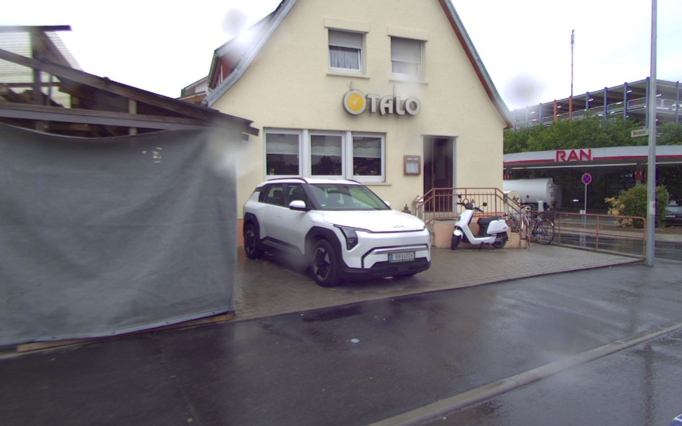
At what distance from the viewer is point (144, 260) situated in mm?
4114

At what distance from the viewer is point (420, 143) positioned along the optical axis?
11963 millimetres

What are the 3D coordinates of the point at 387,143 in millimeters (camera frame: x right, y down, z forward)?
(1252, -1799, 11704)

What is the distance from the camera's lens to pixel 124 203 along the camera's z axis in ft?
13.3

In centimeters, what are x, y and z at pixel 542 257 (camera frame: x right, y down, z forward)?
(441, 93, 952)

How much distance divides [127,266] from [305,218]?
3237 millimetres

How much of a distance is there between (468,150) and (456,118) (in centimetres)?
98

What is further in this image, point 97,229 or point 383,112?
point 383,112

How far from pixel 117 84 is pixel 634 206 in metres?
27.4

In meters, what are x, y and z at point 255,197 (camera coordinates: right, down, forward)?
(-1.75, -0.31, 8.87)

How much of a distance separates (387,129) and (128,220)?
8512 mm

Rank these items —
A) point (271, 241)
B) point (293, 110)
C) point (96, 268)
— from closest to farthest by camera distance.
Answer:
1. point (96, 268)
2. point (271, 241)
3. point (293, 110)

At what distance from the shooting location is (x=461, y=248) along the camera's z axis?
10893 millimetres

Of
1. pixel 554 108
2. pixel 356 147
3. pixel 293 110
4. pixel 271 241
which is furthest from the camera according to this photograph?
pixel 554 108

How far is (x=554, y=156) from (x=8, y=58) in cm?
3779

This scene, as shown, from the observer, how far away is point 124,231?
4.06 meters

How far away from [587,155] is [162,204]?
36534mm

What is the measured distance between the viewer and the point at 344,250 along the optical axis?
6.01 metres

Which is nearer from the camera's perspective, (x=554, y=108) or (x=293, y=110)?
(x=293, y=110)

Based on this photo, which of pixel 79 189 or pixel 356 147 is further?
pixel 356 147

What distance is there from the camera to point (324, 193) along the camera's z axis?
9280 millimetres

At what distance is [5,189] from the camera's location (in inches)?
141

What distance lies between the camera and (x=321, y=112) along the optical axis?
1092 centimetres
